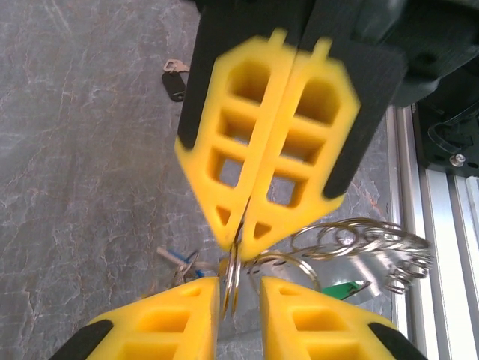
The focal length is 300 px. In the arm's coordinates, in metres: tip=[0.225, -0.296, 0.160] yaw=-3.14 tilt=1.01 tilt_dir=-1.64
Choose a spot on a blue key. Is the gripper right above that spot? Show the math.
Blue key: pixel (178, 256)
Spot straight below the gripper: (222, 331)
Gap right in the image ~ -0.038 m
Gap up in the image ~ 0.056 m
Image right, in the arm's axes = (cos(yaw), sin(yaw)) = (cos(-3.14), sin(-3.14)) = (-1.000, -0.002)
Image up, in the arm's axes = (-sin(yaw), cos(yaw)) = (0.002, -1.000)
Move = gap right * image right + gap up * image up = -0.038 * (-1.000, -0.002) + 0.056 * (0.002, -1.000) = (0.038, -0.056) m
Target = tip + move = (0.225, -0.296) + (0.038, -0.056) = (0.263, -0.352) m
Distance to move = sqrt(0.038**2 + (-0.056)**2) = 0.068 m
Lined up (within 0.02 m)? 0.068 >= 0.02, so no
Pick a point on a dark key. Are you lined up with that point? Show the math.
Dark key: pixel (174, 80)
Spot straight below the gripper: (222, 331)
Gap right in the image ~ -0.063 m
Gap up in the image ~ 0.263 m
Image right, in the arm's axes = (cos(yaw), sin(yaw)) = (cos(-3.14), sin(-3.14)) = (-1.000, -0.002)
Image up, in the arm's axes = (-sin(yaw), cos(yaw)) = (0.002, -1.000)
Move = gap right * image right + gap up * image up = -0.063 * (-1.000, -0.002) + 0.263 * (0.002, -1.000) = (0.064, -0.263) m
Target = tip + move = (0.225, -0.296) + (0.064, -0.263) = (0.289, -0.559) m
Distance to move = sqrt(0.064**2 + (-0.263)**2) = 0.271 m
Lined up (within 0.02 m)? 0.271 >= 0.02, so no
